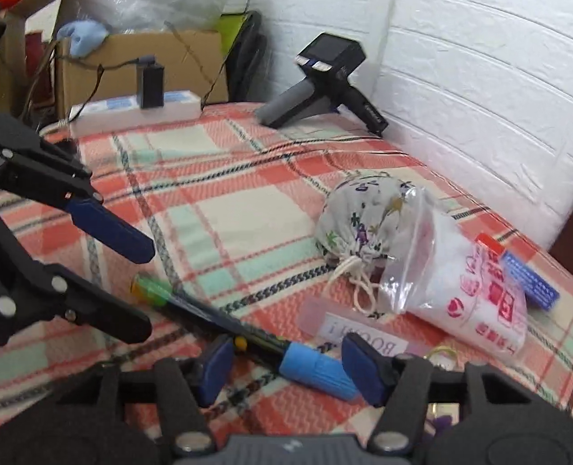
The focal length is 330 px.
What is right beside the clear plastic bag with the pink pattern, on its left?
A bunched-up, patterned bundle with pale strings is next to the bag.

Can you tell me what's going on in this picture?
Black gripper fingers are near a slim, pen-like object on a plaid cloth, with several small items around it, a white brick wall to the side and a cardboard box behind.

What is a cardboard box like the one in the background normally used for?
Storing or shipping things

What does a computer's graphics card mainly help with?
Rendering images and video

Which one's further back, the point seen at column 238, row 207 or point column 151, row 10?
point column 151, row 10

